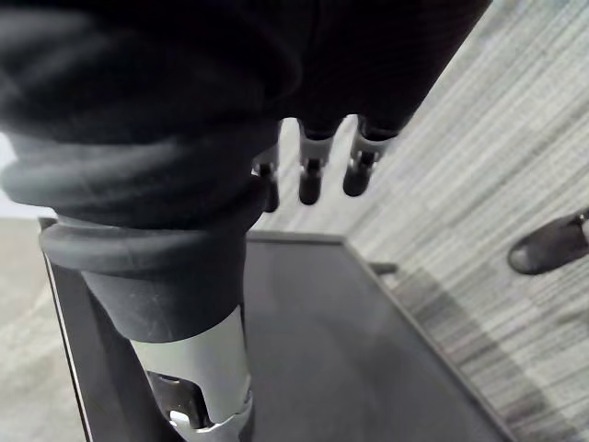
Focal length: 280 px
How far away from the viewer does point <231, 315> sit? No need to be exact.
8 cm
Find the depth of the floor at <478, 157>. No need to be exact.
55 cm
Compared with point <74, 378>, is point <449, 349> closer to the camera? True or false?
false
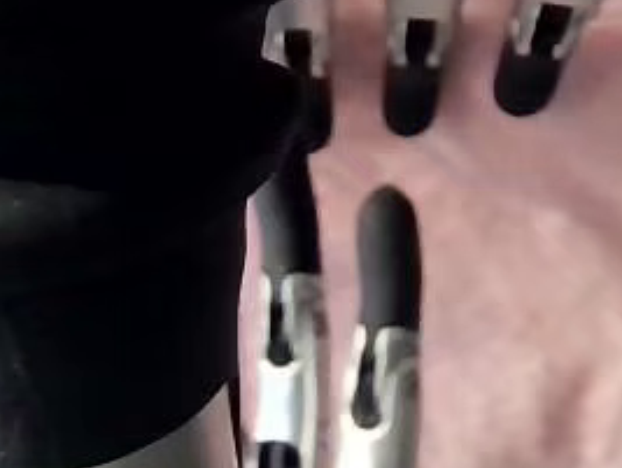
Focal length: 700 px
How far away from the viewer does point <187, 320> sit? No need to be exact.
7 cm
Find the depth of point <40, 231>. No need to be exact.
6 cm
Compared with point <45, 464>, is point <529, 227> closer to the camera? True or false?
false
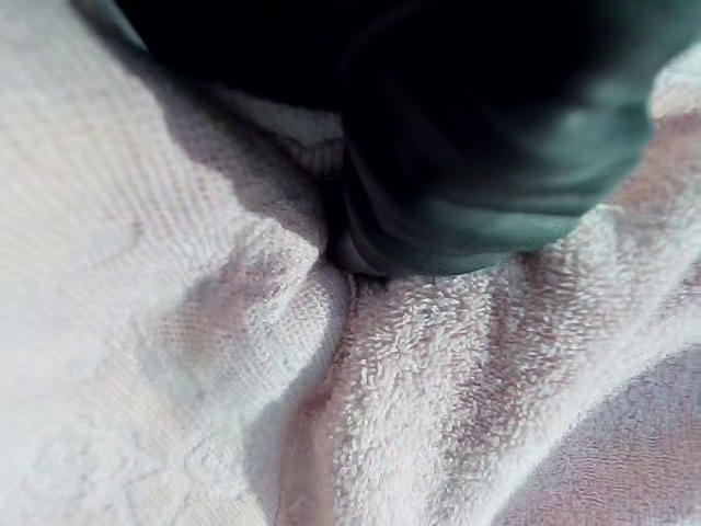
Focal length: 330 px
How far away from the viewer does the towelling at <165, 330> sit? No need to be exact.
8 cm
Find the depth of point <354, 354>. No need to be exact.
8 cm
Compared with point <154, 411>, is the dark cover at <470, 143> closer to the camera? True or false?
true
